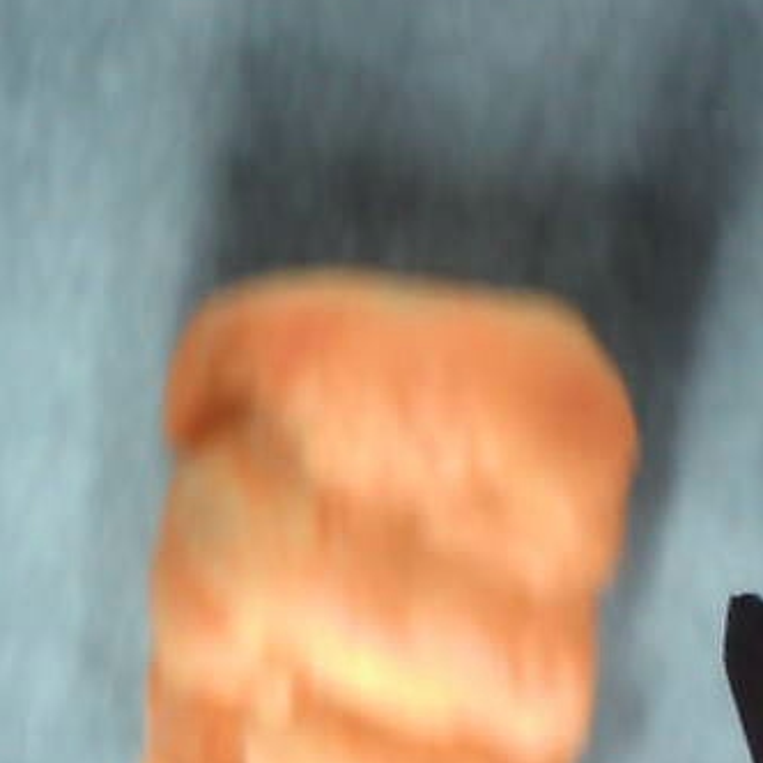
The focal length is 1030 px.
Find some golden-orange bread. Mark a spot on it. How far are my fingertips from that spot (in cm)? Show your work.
Where the fingertips would meet: pixel (350, 631), depth ~ 12.3 cm
Golden-orange bread: pixel (465, 407), depth ~ 11.2 cm
Ahead = object depth - fingertip depth = 11.2 - 12.3 = -1.1 cm
Right of the fingertips ~ 1.2 cm
Down from the fingertips ~ -2.7 cm
Distance = sqrt(ahead**2 + right**2 + down**2) = sqrt((-1.1)**2 + 1.2**2 + (-2.7)**2) = 3.2 cm
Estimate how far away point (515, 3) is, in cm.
13.2
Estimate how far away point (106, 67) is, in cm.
14.4
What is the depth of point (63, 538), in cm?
16.3
